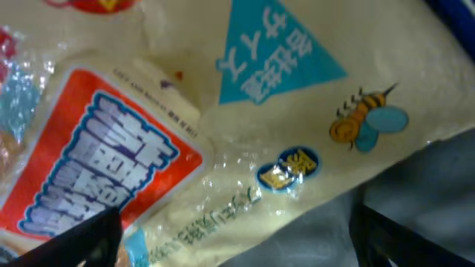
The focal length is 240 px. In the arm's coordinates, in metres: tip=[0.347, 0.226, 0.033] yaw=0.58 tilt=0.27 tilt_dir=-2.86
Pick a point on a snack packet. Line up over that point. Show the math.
Snack packet: pixel (329, 84)
Spot straight below the gripper: (235, 219)
Gap right in the picture ≈ 0.027 m
Gap up in the picture ≈ 0.055 m
Picture right, in the arm's axes = (cos(yaw), sin(yaw)) = (cos(0.58), sin(0.58)) = (0.836, 0.548)
Picture up, in the arm's axes = (-sin(yaw), cos(yaw)) = (-0.548, 0.836)
Move = gap right × picture right + gap up × picture up = 0.027 × (0.836, 0.548) + 0.055 × (-0.548, 0.836) = (-0.008, 0.061) m
New position = tip + move = (0.347, 0.226) + (-0.008, 0.061) = (0.339, 0.287) m
Length of the move = √((-0.008)² + 0.061²) = 0.062 m
Already lined up (within 0.02 m)? 0.062 ≥ 0.02, so no
